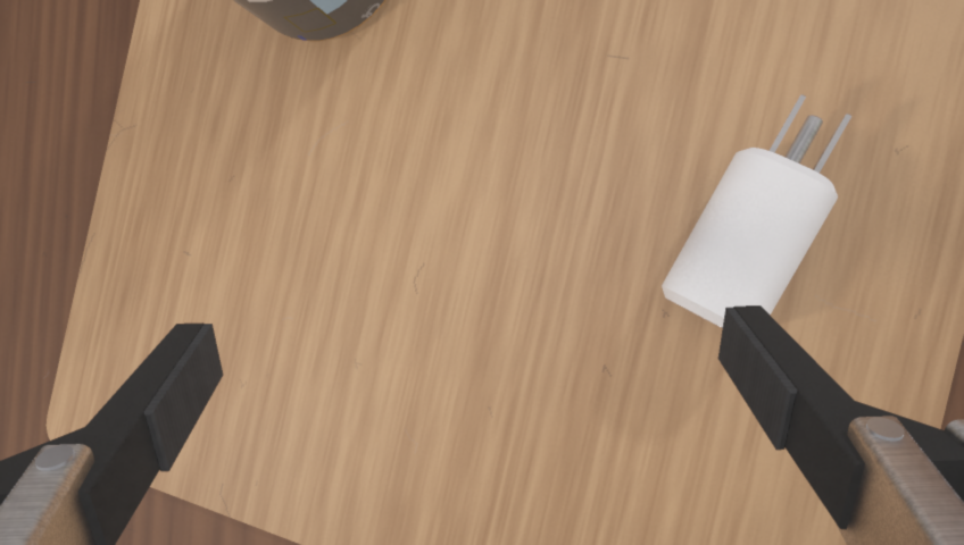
> Break down the path from the hand to the plug near column 755, row 227 into its three gripper-frame parts.
(1) right 7.6 cm, then up 0.3 cm, then forward 5.1 cm
(2) left 7.6 cm, then up 0.3 cm, then forward 5.1 cm
1
> Does the end effector need a leftward or rightward shift to align with the spot at pixel column 704, row 277?
(1) right
(2) left
1
> Left of the end effector or right of it, where's the spot at pixel column 423, row 226?
(1) right
(2) left
2
> The spot at pixel column 704, row 277 — how far ahead of the fingertips along the approach axis?
(1) 4.8 cm
(2) 7.1 cm
1
> How far from the tips of my gripper is the spot at pixel column 957, row 295?
(1) 8.6 cm
(2) 15.1 cm
(3) 4.8 cm
2
> remaining gripper advance to the spot at pixel column 423, row 226?
(1) 10.9 cm
(2) 22.9 cm
1
